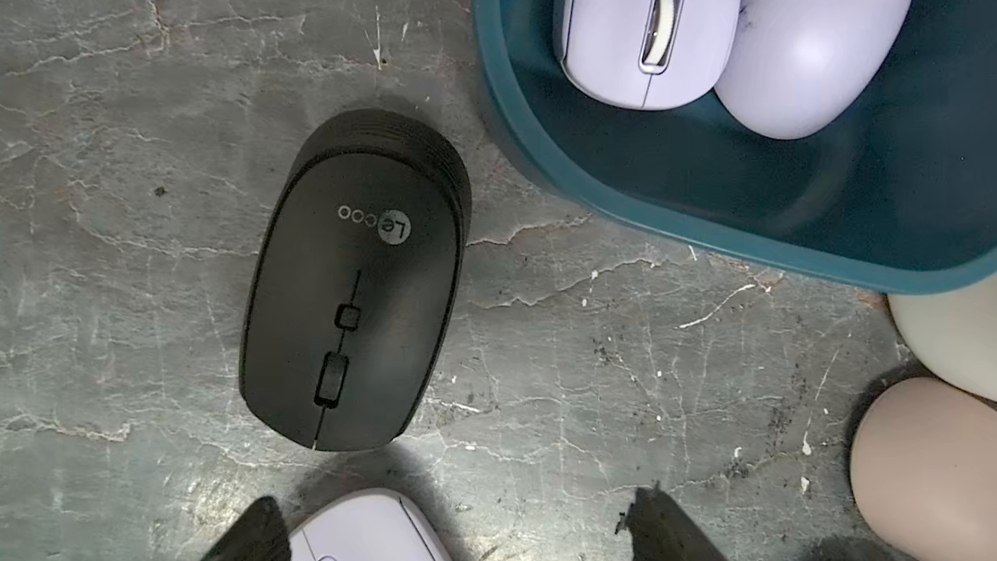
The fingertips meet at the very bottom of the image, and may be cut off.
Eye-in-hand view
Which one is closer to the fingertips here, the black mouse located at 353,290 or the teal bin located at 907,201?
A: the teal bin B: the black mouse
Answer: B
